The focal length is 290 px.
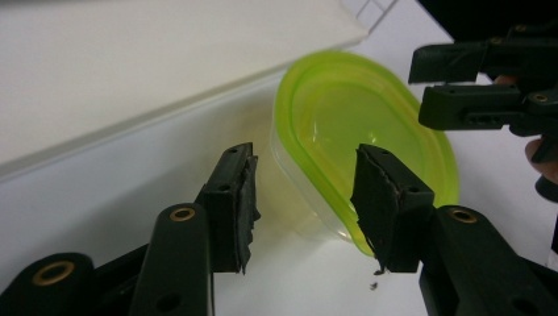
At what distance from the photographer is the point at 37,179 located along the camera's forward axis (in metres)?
0.12

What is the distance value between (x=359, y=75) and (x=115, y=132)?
133mm

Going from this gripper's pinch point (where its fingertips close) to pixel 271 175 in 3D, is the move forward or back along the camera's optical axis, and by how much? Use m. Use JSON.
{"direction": "forward", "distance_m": 0.063}

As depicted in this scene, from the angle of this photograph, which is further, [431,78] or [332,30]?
[332,30]

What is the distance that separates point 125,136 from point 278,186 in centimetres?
8.9

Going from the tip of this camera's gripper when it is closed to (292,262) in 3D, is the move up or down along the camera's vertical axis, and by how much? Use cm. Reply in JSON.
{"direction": "down", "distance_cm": 5.0}

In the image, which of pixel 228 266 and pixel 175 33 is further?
pixel 175 33

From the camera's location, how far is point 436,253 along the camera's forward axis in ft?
0.23

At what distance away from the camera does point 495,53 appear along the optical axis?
6.68 inches

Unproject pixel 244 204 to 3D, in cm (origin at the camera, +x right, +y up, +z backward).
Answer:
(-1.1, -1.4, -8.6)

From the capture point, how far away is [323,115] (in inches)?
5.47

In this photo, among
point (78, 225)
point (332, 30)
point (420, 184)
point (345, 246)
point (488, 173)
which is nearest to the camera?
point (420, 184)

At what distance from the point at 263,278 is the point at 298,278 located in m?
0.02

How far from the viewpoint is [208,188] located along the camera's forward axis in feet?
0.25

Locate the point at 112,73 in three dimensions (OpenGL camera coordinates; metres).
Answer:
(-0.086, 0.044, -0.147)

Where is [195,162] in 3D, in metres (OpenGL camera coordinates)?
(-0.047, -0.002, -0.160)

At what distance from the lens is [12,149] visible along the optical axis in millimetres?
114

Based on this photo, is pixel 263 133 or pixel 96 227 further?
pixel 263 133

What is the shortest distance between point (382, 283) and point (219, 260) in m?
0.13

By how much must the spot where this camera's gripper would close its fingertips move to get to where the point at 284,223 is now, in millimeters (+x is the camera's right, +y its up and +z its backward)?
(-6, -30, -53)

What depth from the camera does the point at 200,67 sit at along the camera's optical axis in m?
0.17

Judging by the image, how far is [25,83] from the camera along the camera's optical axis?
127mm

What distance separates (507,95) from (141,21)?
20.0 centimetres

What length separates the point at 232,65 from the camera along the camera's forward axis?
0.19 m

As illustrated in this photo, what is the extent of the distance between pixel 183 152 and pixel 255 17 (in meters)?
0.12

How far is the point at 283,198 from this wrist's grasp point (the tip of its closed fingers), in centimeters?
6.2

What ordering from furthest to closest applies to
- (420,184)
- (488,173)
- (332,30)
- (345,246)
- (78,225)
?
(488,173) > (332,30) > (345,246) > (78,225) > (420,184)
